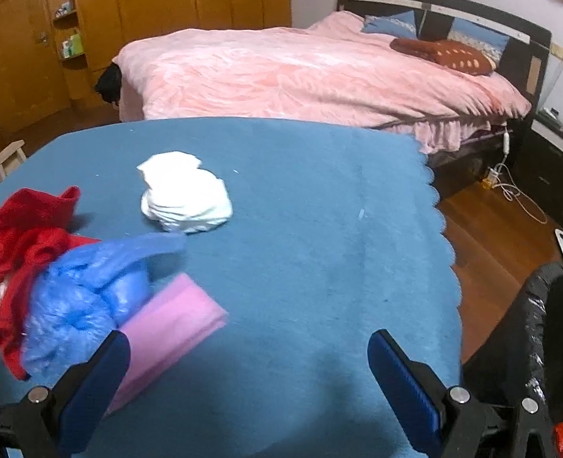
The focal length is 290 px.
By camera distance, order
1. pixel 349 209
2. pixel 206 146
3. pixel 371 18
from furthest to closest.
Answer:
pixel 371 18 > pixel 206 146 > pixel 349 209

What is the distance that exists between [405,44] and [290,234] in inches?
61.04

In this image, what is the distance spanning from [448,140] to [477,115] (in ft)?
0.812

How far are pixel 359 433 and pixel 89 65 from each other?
3.135m

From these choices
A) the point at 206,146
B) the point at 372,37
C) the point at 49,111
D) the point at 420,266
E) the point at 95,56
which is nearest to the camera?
the point at 420,266

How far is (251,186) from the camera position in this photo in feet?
0.838

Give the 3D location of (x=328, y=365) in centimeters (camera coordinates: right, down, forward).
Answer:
(2.6, 7.0, 13.9)

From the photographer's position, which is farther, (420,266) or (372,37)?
(372,37)

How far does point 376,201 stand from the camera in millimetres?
245

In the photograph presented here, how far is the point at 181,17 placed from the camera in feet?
7.308

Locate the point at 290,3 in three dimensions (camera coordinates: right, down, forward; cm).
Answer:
(19.5, -265.1, 268.4)

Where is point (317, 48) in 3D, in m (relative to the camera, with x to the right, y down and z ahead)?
(0.140, -0.624, 0.873)

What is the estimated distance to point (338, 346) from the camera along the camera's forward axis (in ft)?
0.483

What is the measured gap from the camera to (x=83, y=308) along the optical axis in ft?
0.401

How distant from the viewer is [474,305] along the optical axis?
73.4 centimetres

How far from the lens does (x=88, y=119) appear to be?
80.44 inches

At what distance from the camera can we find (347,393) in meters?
0.128

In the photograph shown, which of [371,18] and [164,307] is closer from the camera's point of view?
[164,307]

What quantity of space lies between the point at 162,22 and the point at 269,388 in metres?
3.138

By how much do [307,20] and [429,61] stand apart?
2.252 metres

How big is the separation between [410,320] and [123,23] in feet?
10.172

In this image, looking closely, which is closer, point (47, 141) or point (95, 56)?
point (47, 141)

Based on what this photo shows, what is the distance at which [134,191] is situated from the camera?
253mm
